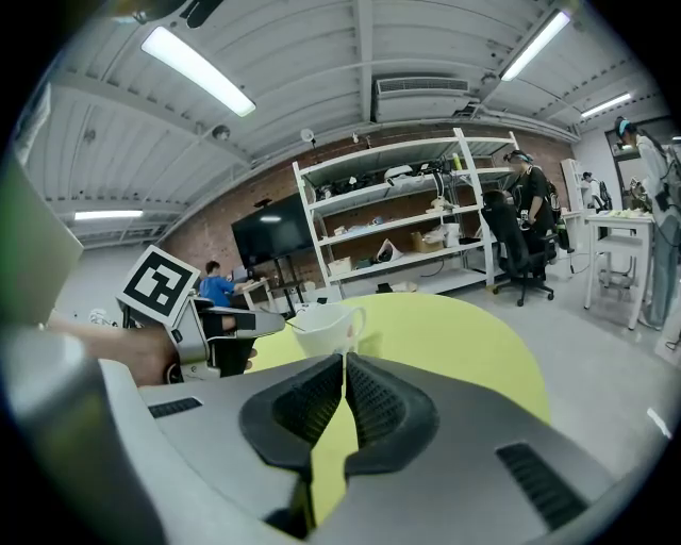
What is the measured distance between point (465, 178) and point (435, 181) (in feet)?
1.922

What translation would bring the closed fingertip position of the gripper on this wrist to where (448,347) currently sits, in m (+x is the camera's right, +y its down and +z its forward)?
(0.192, 0.080, 0.139)

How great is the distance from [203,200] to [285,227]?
2265 mm

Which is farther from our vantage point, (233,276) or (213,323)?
(233,276)

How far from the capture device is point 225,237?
2662 millimetres

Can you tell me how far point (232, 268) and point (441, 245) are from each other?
136.23 inches

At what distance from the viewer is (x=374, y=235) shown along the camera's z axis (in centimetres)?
237.2

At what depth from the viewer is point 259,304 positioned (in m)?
2.824

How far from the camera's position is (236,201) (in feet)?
8.196

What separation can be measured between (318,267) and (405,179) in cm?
177.0

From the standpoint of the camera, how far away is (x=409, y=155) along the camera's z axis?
179.4 cm

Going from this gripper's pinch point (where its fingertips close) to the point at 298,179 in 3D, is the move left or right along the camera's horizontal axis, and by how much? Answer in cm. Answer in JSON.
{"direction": "left", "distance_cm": 53.4}

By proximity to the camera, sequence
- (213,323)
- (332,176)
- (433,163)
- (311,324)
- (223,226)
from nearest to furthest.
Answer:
(213,323) < (311,324) < (433,163) < (332,176) < (223,226)

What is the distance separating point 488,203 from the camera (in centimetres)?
115.2

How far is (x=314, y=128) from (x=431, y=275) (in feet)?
10.074

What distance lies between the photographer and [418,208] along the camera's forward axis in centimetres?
222.1

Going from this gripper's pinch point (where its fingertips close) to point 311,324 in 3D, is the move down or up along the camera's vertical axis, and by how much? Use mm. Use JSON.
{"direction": "down", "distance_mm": 40}

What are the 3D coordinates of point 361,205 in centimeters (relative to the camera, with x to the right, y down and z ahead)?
(24.8, -101.2, 231.3)

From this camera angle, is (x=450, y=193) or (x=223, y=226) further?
(x=223, y=226)

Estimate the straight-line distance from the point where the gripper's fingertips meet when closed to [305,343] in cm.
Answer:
14.2

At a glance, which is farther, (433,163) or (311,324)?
(433,163)

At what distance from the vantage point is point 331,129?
7.359ft

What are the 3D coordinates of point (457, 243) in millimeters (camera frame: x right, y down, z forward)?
(1348, -364, 1702)

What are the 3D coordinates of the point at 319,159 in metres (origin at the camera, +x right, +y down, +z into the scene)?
(-0.398, -1.824, 2.252)

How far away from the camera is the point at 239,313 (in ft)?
0.550

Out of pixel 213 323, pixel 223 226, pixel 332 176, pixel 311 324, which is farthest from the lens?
pixel 223 226

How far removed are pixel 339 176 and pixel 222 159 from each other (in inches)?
83.08
